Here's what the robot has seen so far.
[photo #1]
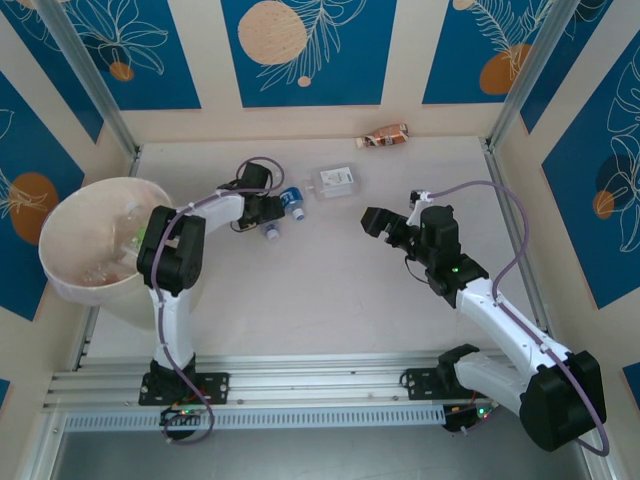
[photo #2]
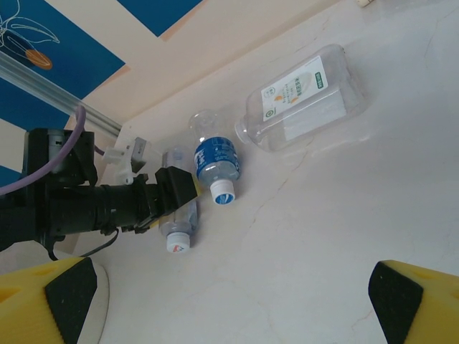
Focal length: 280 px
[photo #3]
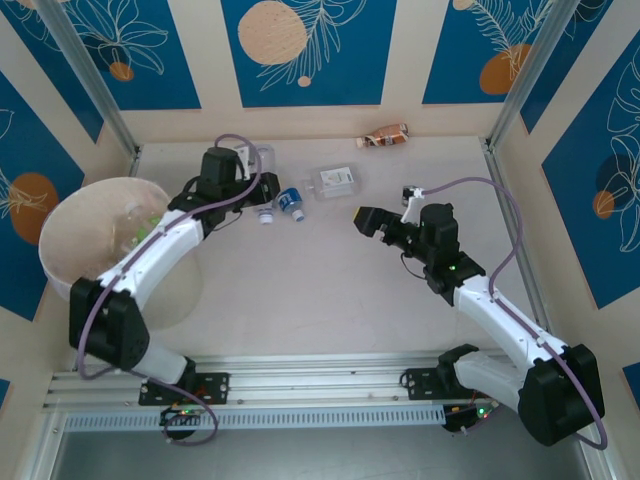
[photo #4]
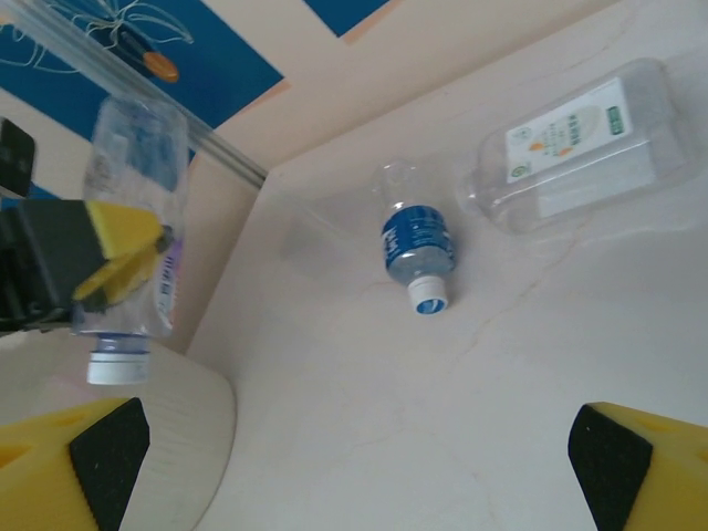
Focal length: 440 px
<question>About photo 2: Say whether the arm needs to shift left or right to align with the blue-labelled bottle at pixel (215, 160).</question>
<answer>left</answer>
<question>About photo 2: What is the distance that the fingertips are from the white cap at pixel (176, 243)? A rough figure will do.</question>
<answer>~0.30m</answer>
